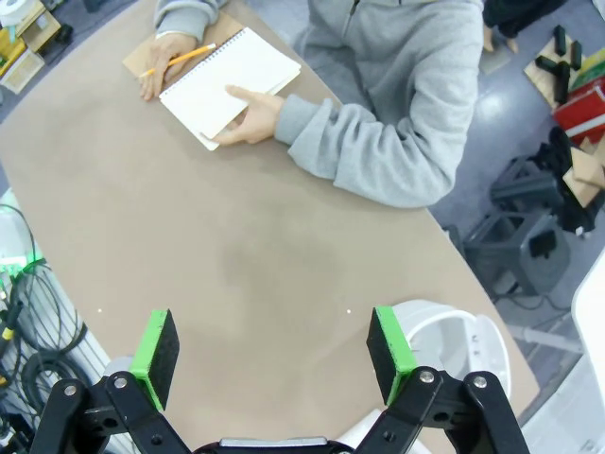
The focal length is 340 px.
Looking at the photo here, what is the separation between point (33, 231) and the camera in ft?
1.673

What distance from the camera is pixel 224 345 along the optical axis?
1.736ft

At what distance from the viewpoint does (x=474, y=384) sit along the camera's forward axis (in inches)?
3.66

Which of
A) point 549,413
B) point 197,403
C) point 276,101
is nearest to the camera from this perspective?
point 276,101

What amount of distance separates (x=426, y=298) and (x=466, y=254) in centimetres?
101.5

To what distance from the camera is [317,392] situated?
0.535 metres

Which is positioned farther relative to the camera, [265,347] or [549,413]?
[549,413]

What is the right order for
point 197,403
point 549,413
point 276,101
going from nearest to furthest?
point 276,101, point 197,403, point 549,413

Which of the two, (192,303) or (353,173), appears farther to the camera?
(192,303)

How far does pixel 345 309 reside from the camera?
1.791ft

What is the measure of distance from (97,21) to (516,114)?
94.26 inches

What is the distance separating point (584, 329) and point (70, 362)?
3.926ft

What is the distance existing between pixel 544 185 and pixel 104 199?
1487 mm

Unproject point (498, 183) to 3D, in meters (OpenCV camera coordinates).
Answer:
(0.981, -0.261, 1.517)

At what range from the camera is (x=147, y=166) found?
0.534m

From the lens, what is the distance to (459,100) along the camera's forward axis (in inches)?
17.61

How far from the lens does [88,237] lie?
52.0 centimetres

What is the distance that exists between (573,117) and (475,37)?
1660 mm

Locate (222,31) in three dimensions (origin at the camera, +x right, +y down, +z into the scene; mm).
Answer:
(-152, -383, 556)

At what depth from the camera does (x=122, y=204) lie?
0.528 m

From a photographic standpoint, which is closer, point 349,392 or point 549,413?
point 349,392

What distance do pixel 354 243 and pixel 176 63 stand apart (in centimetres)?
43.6

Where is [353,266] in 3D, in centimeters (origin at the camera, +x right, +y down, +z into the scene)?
(8.1, 5.0, 55.1)
